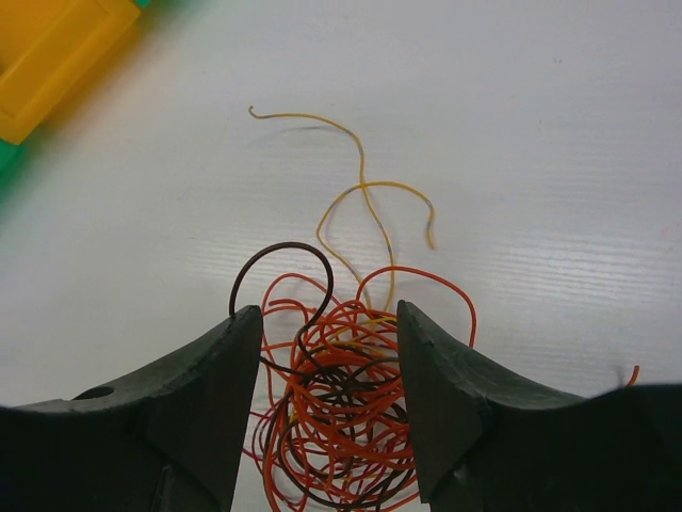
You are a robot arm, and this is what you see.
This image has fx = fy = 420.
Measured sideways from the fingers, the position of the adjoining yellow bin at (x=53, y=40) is 17 centimeters left.
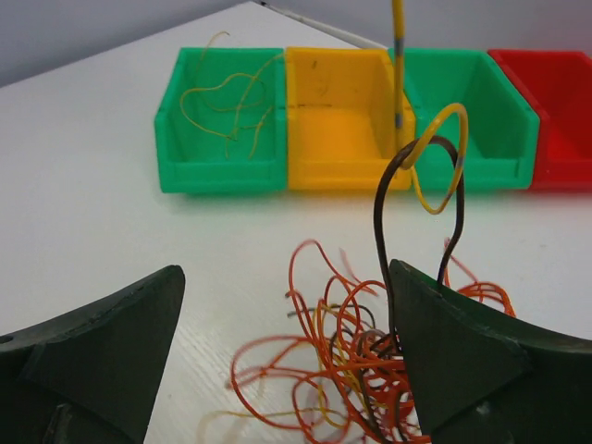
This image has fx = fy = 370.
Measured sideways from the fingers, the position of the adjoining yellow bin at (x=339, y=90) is 6 centimeters right.
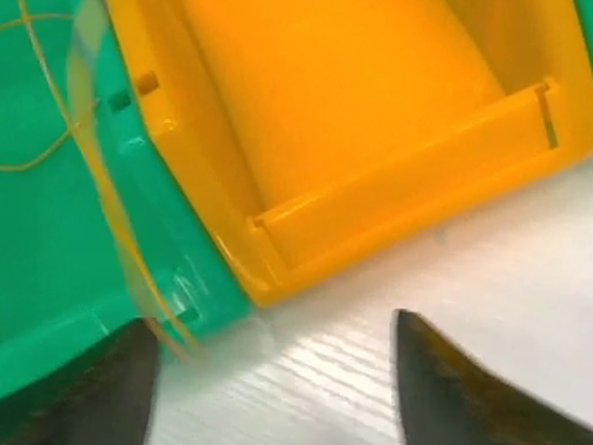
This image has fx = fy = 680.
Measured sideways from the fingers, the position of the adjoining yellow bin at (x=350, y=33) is 3 centimeters right.
